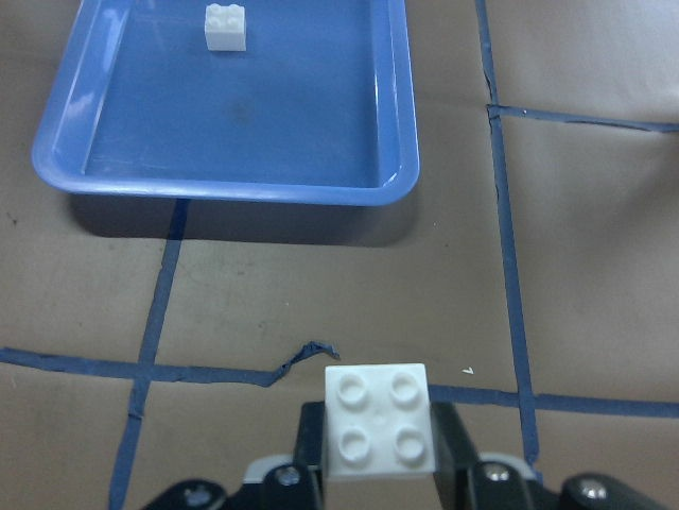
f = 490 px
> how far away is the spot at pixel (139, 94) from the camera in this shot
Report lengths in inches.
Depth: 15.7 inches.
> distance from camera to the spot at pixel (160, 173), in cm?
That's 36.4 centimeters.
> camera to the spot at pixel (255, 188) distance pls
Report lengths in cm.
I'd estimate 32.6 centimeters.
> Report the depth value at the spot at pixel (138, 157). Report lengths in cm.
I'd say 36.9 centimeters.
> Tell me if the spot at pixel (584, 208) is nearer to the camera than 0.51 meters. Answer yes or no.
yes
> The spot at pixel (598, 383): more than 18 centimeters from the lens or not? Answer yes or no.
yes
